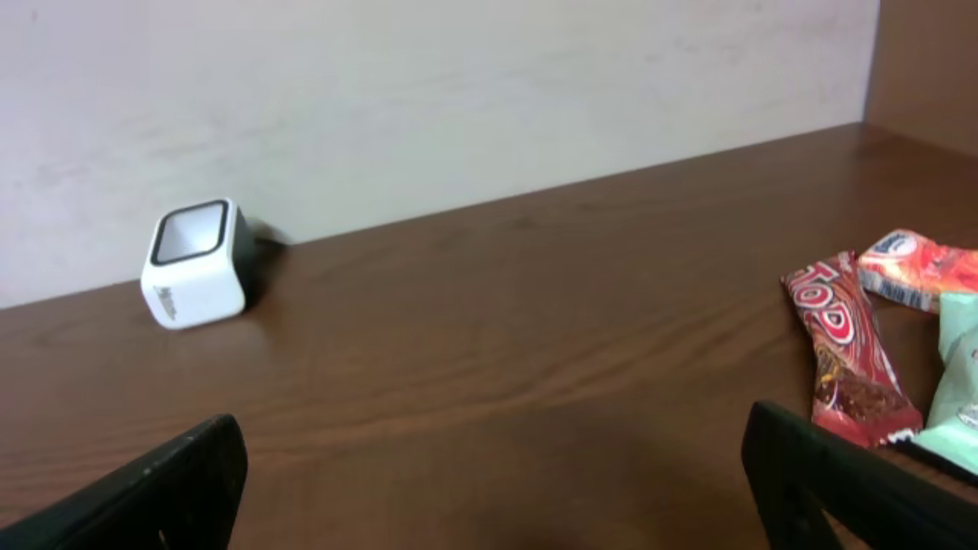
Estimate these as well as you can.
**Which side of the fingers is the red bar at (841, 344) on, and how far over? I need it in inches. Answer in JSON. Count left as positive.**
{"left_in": -8.2}

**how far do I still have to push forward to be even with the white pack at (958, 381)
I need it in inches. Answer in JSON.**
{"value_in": 5.1}

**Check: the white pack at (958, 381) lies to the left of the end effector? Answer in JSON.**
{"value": false}

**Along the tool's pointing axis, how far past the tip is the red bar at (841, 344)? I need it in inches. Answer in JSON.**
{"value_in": 6.8}

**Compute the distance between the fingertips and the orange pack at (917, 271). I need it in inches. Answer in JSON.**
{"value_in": 14.8}

